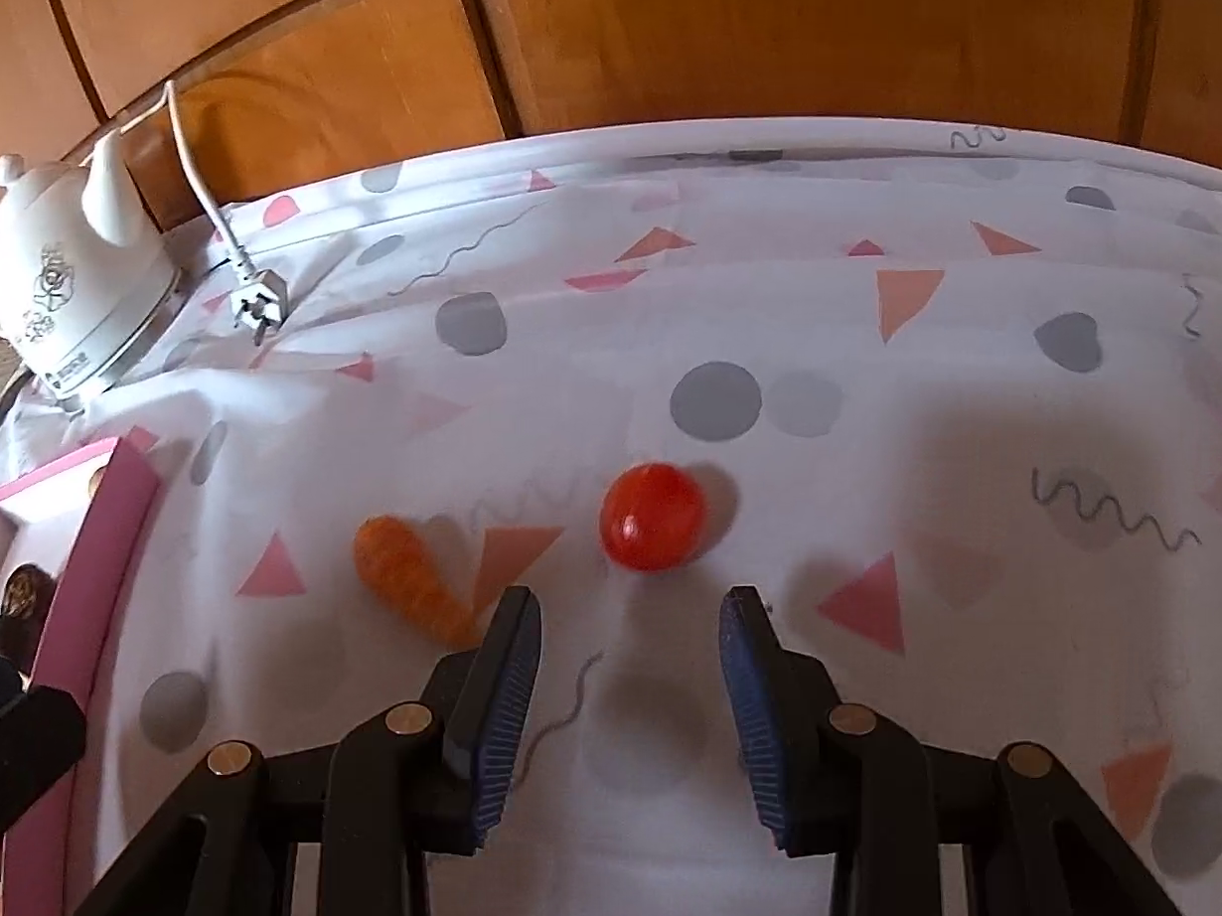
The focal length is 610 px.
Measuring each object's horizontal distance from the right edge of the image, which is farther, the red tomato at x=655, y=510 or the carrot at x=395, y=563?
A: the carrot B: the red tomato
A
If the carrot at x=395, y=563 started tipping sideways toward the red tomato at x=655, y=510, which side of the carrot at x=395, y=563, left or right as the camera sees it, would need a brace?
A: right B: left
A
